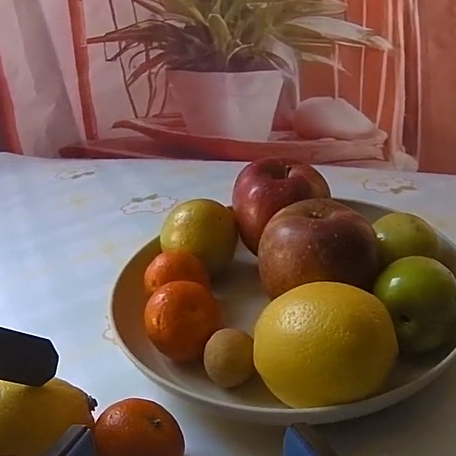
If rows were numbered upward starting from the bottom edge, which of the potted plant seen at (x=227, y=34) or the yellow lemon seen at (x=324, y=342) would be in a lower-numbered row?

the yellow lemon

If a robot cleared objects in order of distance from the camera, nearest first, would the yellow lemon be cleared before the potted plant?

yes

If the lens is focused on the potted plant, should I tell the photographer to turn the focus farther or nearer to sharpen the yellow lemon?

nearer

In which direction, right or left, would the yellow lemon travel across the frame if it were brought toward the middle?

left

